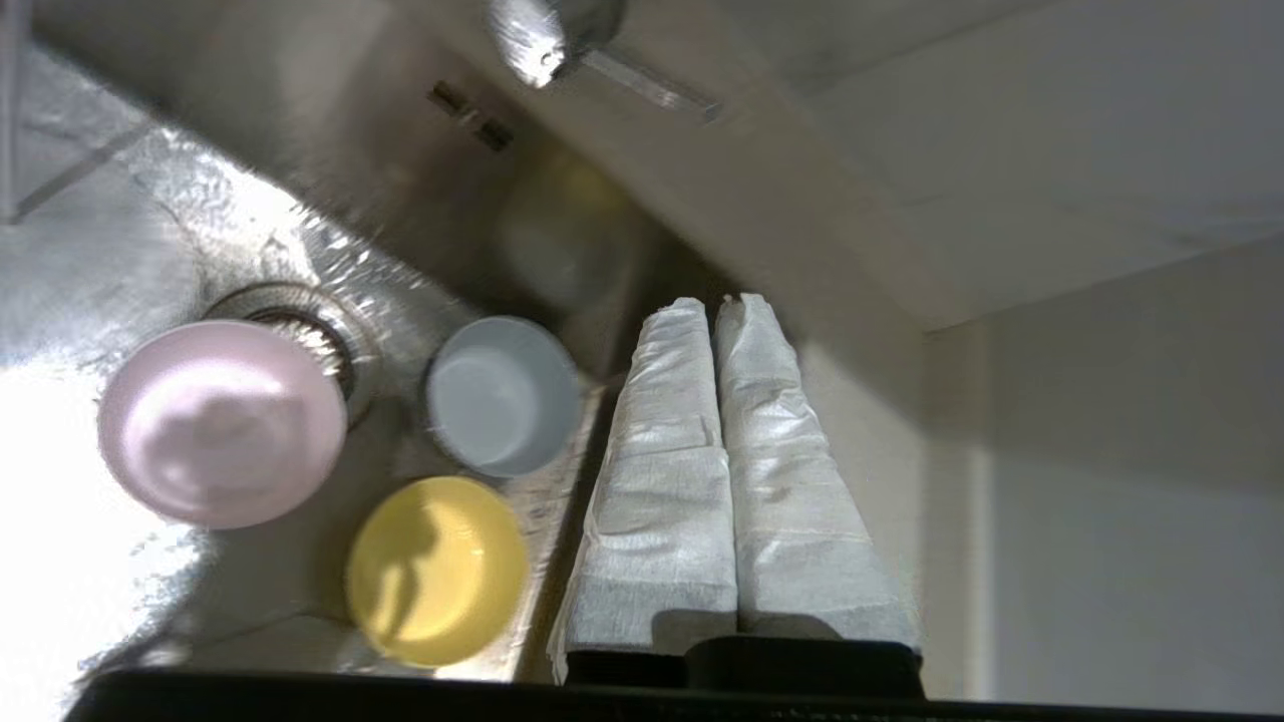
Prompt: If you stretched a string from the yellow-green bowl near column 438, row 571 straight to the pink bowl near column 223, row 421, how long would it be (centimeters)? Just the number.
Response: 17.4

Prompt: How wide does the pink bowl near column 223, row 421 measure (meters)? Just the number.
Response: 0.131

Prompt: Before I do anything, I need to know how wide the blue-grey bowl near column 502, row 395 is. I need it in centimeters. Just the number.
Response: 12.6

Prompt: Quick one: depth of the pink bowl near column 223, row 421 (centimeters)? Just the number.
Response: 40.8

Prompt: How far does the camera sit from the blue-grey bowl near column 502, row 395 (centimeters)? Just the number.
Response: 54.0

